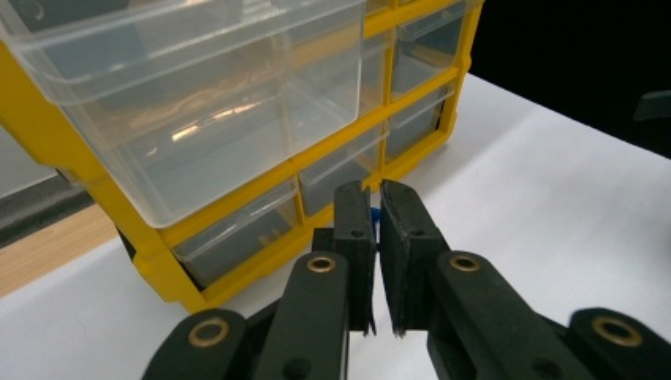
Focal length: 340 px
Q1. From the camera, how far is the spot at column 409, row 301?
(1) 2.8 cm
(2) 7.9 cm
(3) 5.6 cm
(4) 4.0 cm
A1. (2)

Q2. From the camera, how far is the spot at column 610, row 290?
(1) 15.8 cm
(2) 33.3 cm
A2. (2)

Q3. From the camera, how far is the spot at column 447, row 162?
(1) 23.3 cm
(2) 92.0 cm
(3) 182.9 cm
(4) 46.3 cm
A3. (4)

